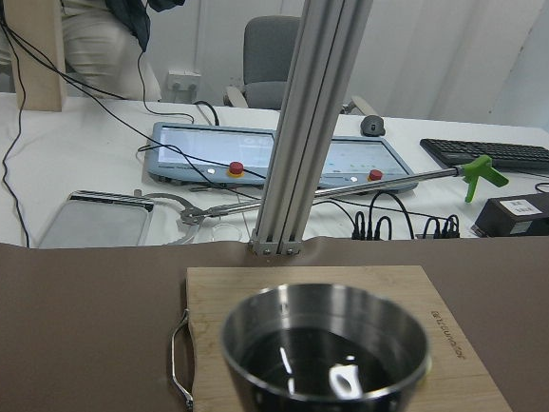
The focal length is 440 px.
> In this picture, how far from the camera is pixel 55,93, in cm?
101.7 cm
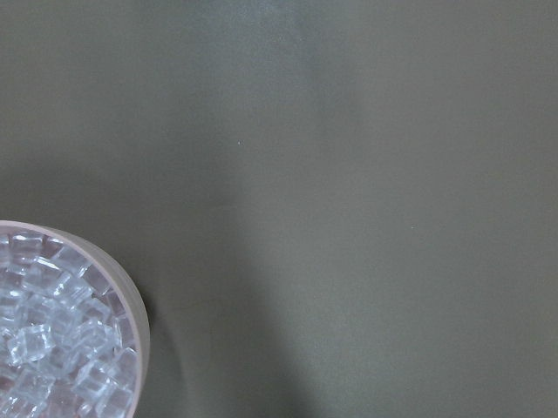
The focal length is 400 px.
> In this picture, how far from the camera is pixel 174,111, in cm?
36.8 cm
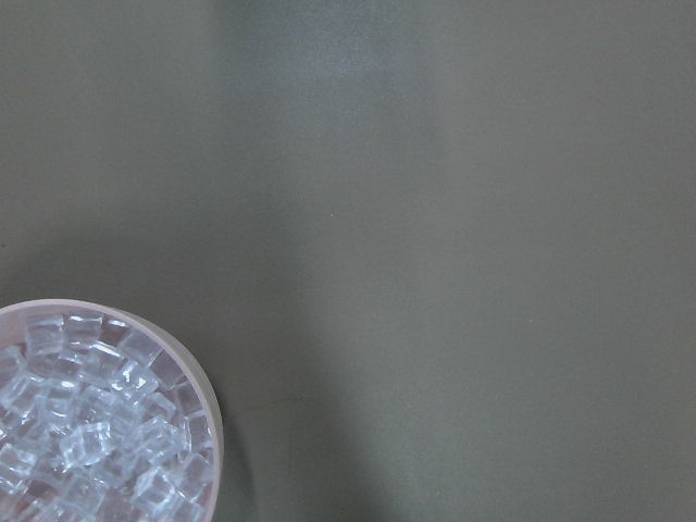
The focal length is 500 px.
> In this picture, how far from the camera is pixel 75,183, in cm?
39.9 cm
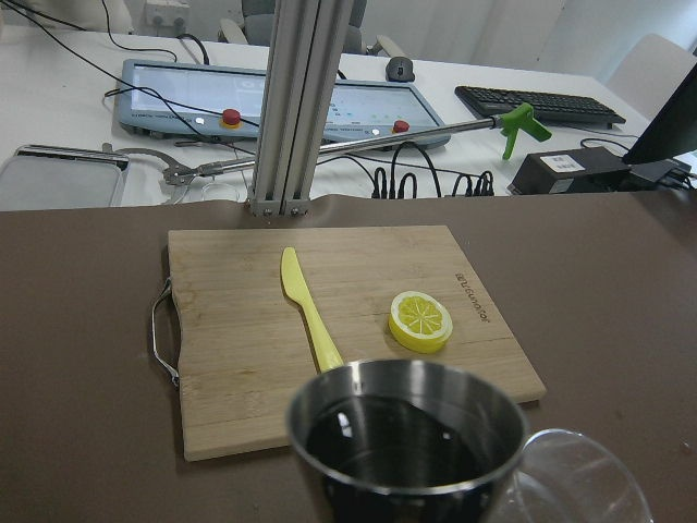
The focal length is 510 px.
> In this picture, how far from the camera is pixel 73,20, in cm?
106.2 cm
